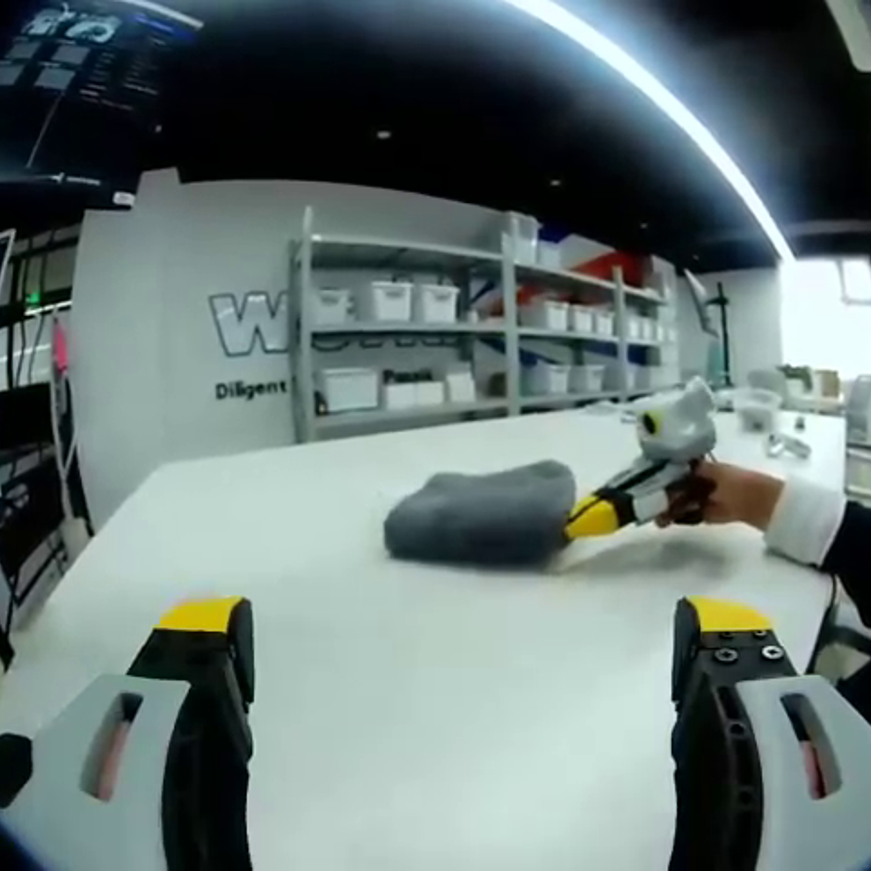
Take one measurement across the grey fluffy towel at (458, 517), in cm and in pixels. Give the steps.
Physical size ≈ 18.6 cm
Opposite edges: (386, 522), (570, 510)
Size in pixels = √((570 - 386)² + (522 - 510)²) = 184 px
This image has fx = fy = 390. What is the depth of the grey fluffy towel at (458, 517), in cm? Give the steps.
Distance from the camera = focal length · physical size / size in pixels = 390 · 18.6 / 184 = 39.4 cm
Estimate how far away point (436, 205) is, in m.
3.06
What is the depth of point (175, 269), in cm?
198.1
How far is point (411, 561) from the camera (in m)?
0.38
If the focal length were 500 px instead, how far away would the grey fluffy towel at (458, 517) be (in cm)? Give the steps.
Distance from the camera = focal length · physical size / size in pixels = 500 · 18.6 / 184 = 50.5 cm
